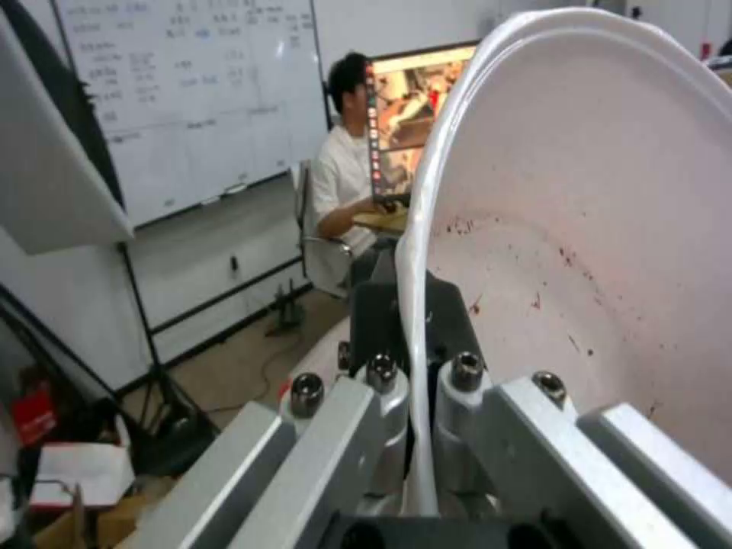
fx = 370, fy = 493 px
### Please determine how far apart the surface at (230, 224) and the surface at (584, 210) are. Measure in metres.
~2.727 metres

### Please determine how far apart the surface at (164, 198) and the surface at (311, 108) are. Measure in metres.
~1.186 metres

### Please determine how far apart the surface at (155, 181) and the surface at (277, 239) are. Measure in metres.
~0.989 metres

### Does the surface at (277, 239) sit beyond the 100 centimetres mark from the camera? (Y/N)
Y

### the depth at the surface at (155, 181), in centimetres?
Somewhere near 218.4 centimetres.

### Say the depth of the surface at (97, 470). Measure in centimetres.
I'd say 136.1 centimetres.

